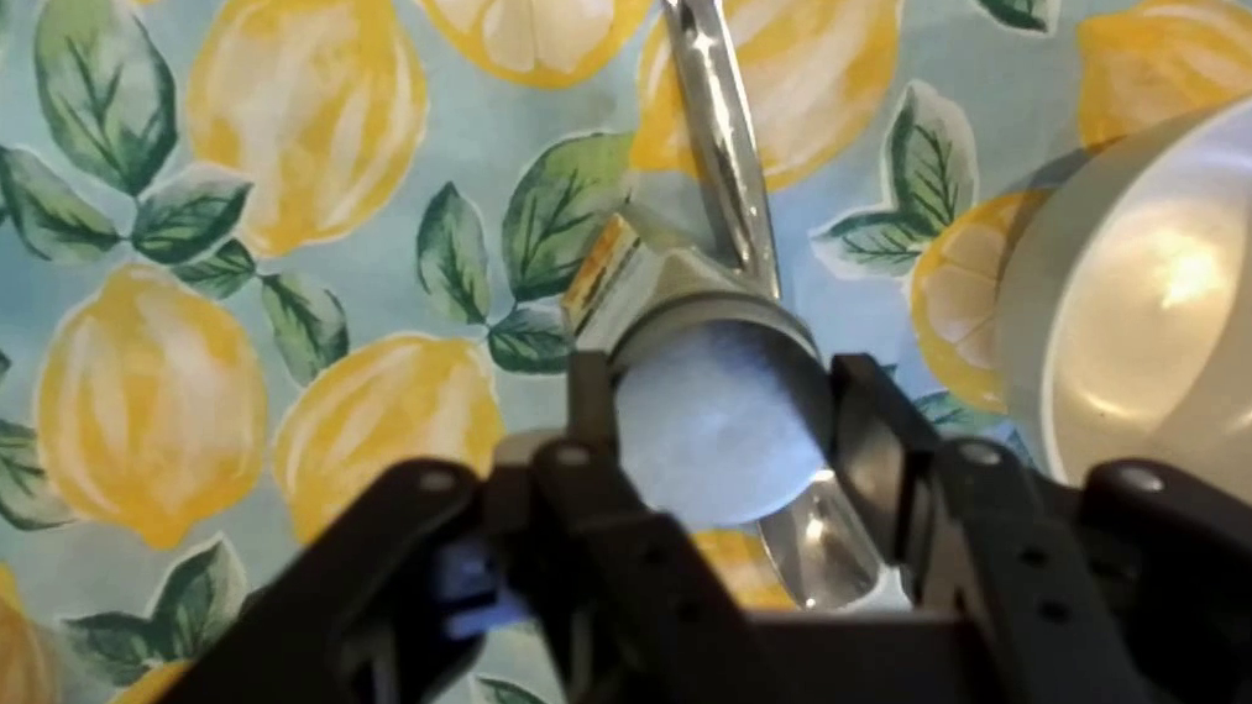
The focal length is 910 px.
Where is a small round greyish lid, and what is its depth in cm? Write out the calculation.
Pixel: (721, 400)
Edges: (715, 320), (733, 524)
Size in pixels = sqrt((733 - 715)^2 + (524 - 320)^2) = 205 px
Real size: about 4.0 cm
Depth = focal length * real size / size in pixels = 910 * 4.0 / 205 = 17.8 cm
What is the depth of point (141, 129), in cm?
26.0
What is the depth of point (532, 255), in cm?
27.6
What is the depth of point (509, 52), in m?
0.261
